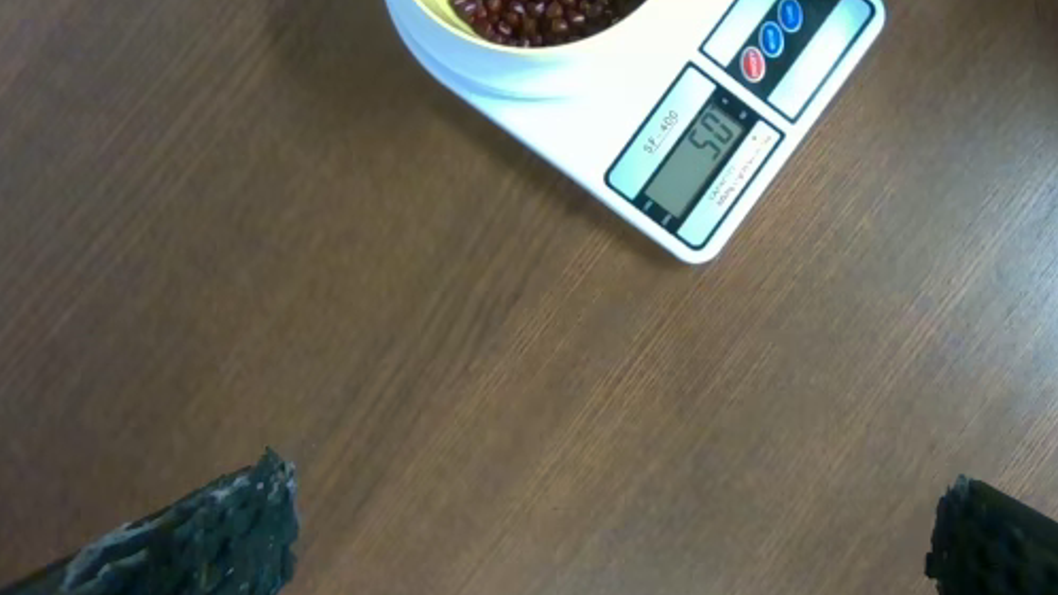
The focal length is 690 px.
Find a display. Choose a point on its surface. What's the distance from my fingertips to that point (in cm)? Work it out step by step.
Where the fingertips would meet: at (618, 511), depth ≈ 9.5 cm
Display: at (706, 145), depth ≈ 31.2 cm
Ahead = object depth − fingertip depth = 31.2 − 9.5 = 21.7 cm
Right of the fingertips ≈ 3.7 cm
Down from the fingertips ≈ -8.9 cm
Distance = √(ahead² + right² + down²) = √(21.7² + 3.7² + (-8.9)²) = 23.7 cm
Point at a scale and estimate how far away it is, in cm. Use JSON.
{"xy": [670, 107], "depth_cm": 31.1}
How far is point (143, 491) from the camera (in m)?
0.33
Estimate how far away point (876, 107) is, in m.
0.33
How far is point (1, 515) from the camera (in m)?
0.33
